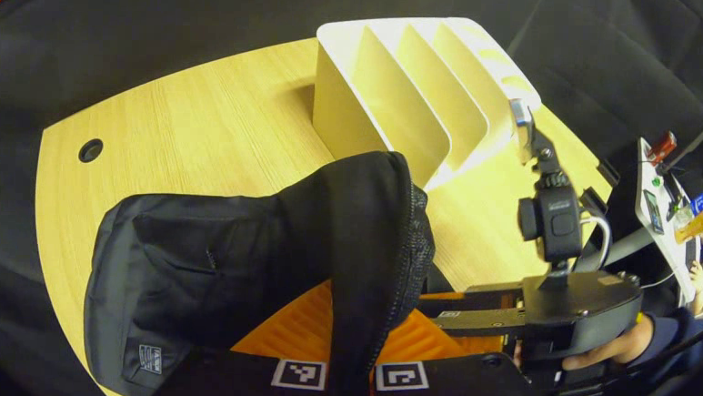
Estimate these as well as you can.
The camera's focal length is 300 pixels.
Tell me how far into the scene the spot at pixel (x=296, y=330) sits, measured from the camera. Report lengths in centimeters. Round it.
9
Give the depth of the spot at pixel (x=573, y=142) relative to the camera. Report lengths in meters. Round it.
0.60
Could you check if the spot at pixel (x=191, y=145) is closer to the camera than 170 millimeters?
No
